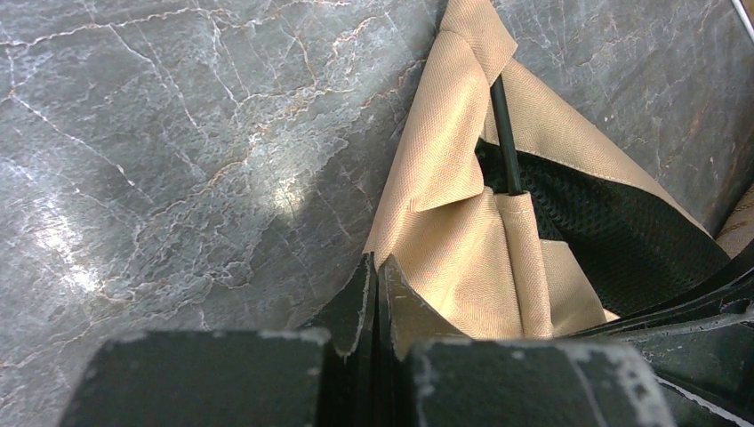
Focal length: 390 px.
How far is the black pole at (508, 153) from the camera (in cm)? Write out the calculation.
Real size ≈ 5.1 cm
Endpoints: (495, 80), (516, 195)
Apparent size = √((516 - 495)² + (195 - 80)²) = 117 px
Distance from the camera = focal length × real size / apparent size = 390 × 5.1 / 117 = 17.0 cm
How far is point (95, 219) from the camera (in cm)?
11.4
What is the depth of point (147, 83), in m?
0.12
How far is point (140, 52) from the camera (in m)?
0.11
